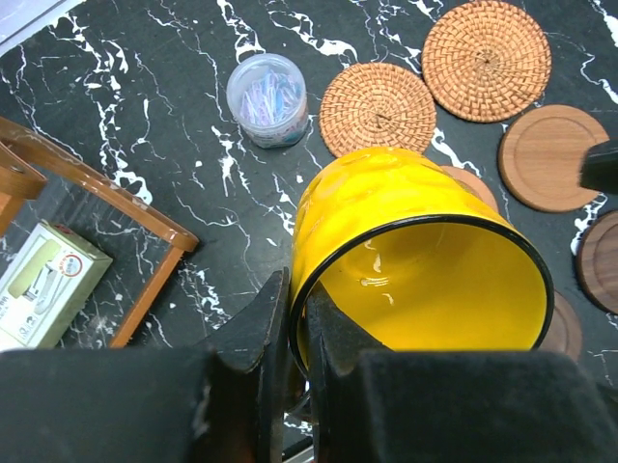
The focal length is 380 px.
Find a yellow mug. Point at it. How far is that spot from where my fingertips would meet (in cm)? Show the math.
Where the fingertips would meet: pixel (297, 282), depth ≈ 14.9 cm
Yellow mug: pixel (410, 255), depth ≈ 18.7 cm
Forward = object depth - fingertip depth = 18.7 - 14.9 = 3.8 cm
Right of the fingertips ≈ 5.5 cm
Down from the fingertips ≈ -0.9 cm
Distance = sqrt(forward^2 + right^2 + down^2) = sqrt(3.8^2 + 5.5^2 + (-0.9)^2) = 6.7 cm
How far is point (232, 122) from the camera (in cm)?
33.5
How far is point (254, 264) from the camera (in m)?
0.33
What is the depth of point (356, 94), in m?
0.32
